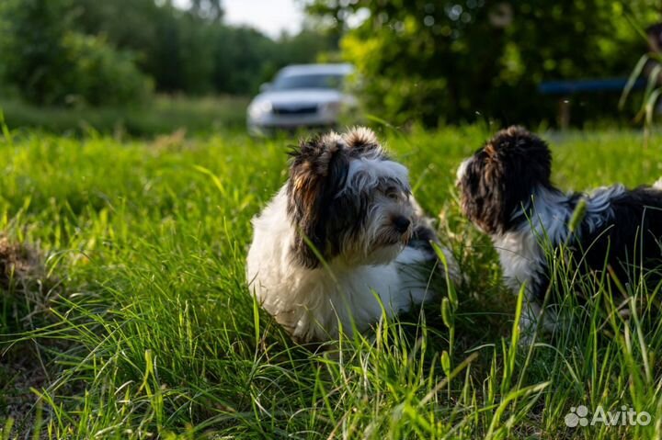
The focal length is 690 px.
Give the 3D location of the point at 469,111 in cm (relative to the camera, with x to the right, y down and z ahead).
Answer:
(225, -176, 1115)

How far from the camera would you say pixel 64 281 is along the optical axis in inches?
143

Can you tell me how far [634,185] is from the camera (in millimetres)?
4723

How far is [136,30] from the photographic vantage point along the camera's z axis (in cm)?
3503

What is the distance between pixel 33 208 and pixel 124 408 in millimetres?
2994

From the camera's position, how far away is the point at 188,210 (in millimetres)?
4484

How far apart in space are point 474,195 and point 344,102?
355 inches

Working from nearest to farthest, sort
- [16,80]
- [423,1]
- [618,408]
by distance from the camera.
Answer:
[618,408], [423,1], [16,80]

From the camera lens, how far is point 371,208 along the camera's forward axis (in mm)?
2812

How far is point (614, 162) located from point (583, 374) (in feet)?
13.0

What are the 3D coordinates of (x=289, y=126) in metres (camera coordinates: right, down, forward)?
(-0.96, -2.16, 15.81)

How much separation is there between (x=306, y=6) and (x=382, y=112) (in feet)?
7.11

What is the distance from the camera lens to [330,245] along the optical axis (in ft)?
9.34

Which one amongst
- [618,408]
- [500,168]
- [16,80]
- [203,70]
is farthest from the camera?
[203,70]

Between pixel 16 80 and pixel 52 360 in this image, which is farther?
pixel 16 80

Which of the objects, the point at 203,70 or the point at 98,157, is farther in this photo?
the point at 203,70

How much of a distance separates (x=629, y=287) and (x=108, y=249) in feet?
8.53

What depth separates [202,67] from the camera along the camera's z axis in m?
37.9

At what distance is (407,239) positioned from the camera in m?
2.92

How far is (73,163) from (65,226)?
2091mm

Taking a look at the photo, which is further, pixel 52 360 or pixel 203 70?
pixel 203 70

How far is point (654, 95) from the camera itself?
3.83m

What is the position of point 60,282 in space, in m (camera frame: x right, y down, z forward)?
(-1.41, 0.33, 3.57)
